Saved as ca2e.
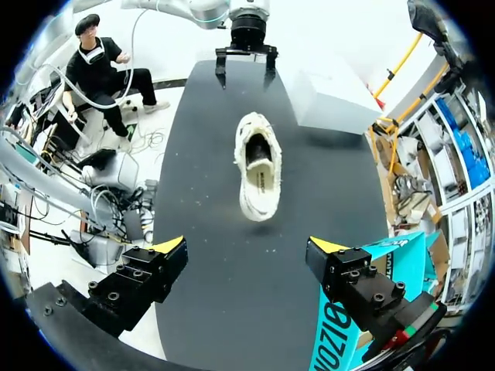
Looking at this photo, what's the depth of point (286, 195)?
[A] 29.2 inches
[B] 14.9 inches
B
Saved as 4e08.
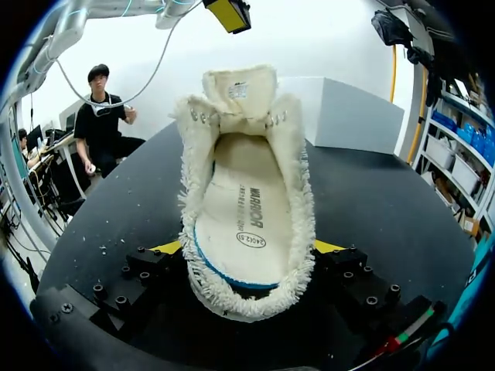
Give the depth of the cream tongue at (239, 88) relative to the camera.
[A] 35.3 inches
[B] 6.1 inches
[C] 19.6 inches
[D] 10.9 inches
B
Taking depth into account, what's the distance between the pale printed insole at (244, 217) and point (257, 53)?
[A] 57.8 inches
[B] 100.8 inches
A
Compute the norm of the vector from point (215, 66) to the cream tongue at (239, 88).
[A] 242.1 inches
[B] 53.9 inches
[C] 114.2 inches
B
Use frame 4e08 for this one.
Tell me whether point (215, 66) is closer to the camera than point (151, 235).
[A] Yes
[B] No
B
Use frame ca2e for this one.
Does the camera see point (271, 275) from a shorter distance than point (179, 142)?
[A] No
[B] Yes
B
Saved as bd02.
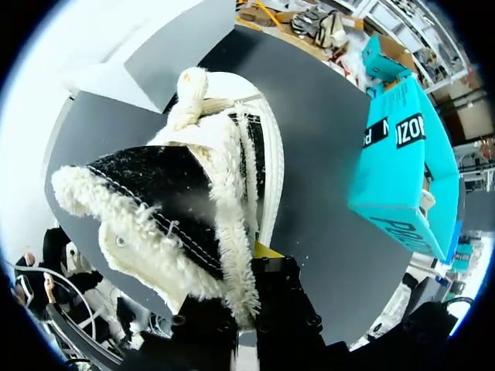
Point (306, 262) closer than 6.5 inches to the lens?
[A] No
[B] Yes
A
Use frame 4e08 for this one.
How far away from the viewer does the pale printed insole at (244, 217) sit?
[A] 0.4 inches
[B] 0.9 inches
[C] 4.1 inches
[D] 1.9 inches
C
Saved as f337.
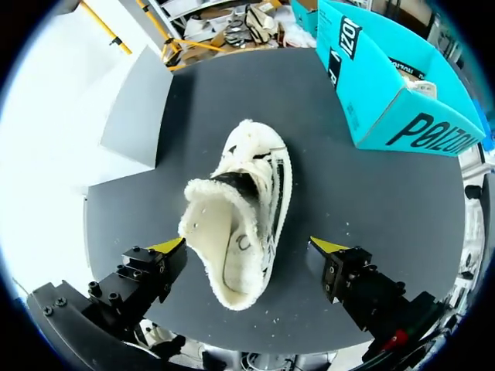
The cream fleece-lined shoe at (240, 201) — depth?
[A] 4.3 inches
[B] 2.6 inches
A
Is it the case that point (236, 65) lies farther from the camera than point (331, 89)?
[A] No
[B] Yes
B
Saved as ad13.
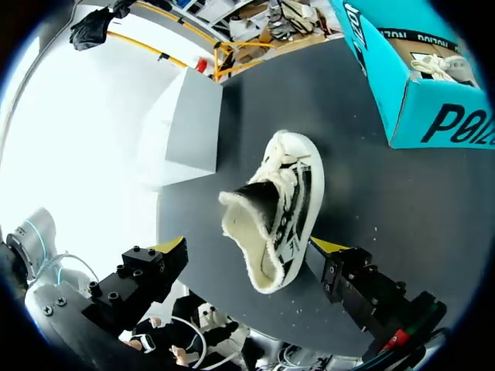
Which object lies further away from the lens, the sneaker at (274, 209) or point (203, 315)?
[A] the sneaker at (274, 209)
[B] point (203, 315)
B
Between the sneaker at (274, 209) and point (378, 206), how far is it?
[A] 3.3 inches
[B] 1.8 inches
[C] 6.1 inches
C
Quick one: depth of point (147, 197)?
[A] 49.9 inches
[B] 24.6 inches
A
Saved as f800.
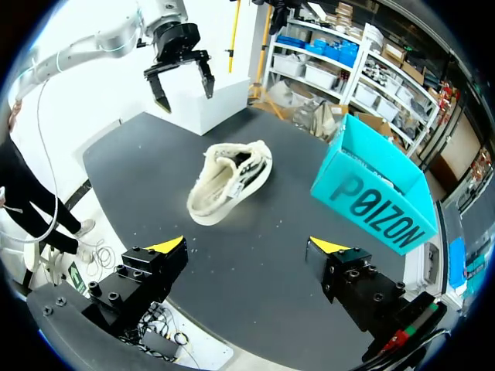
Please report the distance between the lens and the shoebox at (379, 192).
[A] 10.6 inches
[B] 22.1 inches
A
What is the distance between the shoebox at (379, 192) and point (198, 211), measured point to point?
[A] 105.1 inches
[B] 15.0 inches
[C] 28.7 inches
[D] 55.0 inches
B
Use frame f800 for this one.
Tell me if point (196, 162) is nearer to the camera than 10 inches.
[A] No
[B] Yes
A
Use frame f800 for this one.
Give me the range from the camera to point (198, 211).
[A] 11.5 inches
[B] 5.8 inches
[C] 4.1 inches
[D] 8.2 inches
A
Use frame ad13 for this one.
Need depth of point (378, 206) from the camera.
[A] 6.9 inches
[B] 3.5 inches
A
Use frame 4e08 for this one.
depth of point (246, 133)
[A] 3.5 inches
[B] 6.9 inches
B
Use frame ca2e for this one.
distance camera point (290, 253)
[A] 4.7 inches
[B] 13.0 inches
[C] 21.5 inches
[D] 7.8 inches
B
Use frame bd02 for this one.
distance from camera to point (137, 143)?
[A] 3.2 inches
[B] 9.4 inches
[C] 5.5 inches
B
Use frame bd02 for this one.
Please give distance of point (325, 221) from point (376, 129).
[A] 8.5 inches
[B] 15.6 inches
A
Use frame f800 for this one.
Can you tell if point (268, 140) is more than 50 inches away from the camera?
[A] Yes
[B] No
B
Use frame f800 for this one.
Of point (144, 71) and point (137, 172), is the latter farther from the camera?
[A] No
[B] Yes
B
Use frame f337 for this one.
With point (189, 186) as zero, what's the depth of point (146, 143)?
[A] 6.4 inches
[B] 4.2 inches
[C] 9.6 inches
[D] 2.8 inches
A
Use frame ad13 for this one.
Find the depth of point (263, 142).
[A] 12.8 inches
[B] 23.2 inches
A
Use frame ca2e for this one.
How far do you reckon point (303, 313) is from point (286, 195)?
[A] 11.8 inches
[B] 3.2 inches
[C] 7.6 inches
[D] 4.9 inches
A
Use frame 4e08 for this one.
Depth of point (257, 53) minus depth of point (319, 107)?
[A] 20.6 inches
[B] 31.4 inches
B
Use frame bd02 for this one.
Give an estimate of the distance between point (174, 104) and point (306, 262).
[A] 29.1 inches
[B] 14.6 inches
B
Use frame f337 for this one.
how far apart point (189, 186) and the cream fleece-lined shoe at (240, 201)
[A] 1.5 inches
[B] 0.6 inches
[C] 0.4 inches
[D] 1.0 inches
A
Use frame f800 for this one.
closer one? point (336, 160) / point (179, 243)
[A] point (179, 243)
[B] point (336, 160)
A
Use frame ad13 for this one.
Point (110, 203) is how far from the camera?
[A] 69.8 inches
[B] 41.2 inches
B
